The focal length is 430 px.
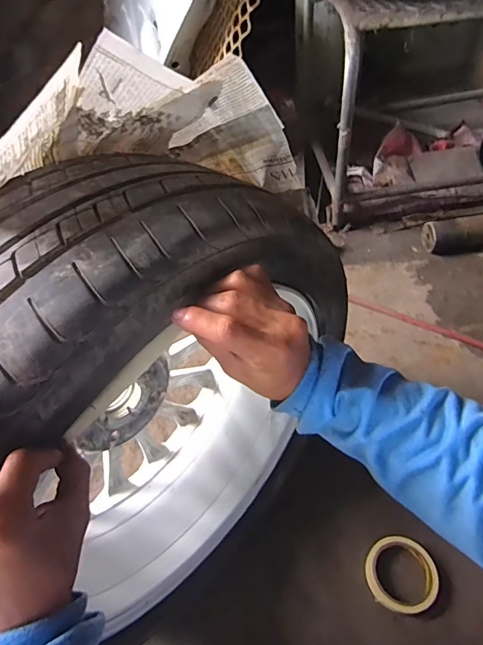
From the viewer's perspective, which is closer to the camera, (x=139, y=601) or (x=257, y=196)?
(x=257, y=196)

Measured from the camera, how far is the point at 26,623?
22.3cm

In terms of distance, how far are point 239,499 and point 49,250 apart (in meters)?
0.505

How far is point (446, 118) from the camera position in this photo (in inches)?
66.29

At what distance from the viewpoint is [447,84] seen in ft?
6.064

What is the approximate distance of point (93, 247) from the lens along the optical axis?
271mm

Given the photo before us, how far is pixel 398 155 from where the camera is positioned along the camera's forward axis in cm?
129.5

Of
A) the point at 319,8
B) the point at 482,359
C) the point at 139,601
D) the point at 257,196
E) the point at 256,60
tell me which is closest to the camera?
the point at 257,196

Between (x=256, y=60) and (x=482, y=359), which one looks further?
(x=256, y=60)

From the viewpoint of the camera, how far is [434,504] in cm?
33.0

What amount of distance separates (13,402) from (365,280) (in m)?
0.967

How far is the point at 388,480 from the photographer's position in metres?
0.345

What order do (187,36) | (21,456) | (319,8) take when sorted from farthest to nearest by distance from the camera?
(319,8), (187,36), (21,456)

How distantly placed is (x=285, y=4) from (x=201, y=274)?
2.001 m

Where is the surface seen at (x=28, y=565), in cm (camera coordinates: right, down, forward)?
(-10.8, 12.3, 21.9)

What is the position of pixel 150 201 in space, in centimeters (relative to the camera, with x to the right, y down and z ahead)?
(-6.4, -8.5, 30.7)

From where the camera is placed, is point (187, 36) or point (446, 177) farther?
point (446, 177)

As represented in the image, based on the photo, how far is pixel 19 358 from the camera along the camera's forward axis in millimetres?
238

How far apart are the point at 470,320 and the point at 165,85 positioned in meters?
0.875

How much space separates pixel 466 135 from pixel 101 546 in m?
1.536

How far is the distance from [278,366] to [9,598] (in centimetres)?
19.1

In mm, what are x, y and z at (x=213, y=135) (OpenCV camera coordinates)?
(-30, -199, 462)

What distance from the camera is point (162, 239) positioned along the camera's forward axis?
0.282 metres
